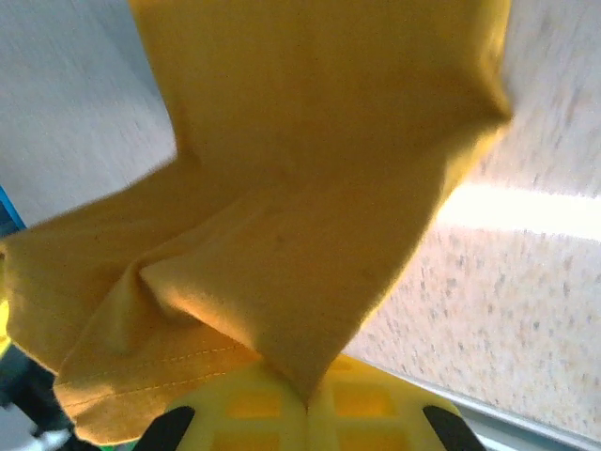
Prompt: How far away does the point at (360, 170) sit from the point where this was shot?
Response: 18.1 centimetres

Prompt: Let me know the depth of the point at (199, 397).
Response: 6.6 centimetres

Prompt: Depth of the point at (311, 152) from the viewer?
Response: 19.6 centimetres

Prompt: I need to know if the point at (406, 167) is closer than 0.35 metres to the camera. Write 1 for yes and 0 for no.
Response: 1

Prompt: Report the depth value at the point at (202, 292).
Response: 11.9 centimetres

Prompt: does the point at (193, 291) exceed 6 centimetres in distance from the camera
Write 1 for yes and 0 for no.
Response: 1

